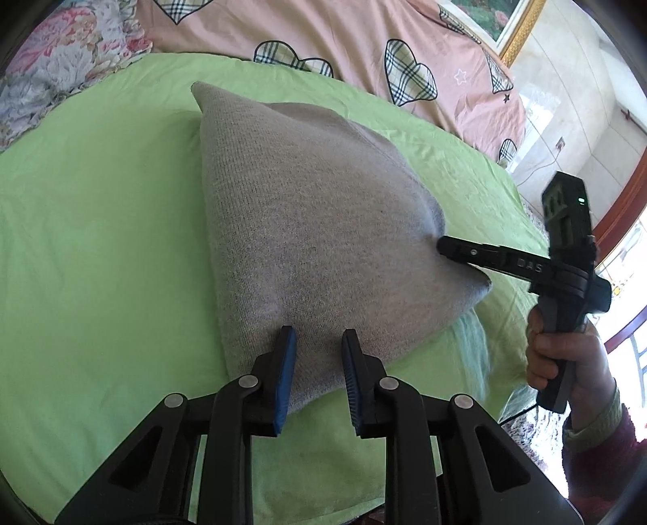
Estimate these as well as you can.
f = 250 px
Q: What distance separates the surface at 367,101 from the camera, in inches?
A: 20.3 inches
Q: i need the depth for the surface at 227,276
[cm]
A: 12.0 centimetres
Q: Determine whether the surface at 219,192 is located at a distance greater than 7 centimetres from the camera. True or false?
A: True
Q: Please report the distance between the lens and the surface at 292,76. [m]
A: 0.431 metres
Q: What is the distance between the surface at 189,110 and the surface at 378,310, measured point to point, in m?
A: 0.334 metres
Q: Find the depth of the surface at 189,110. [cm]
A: 24.9 centimetres
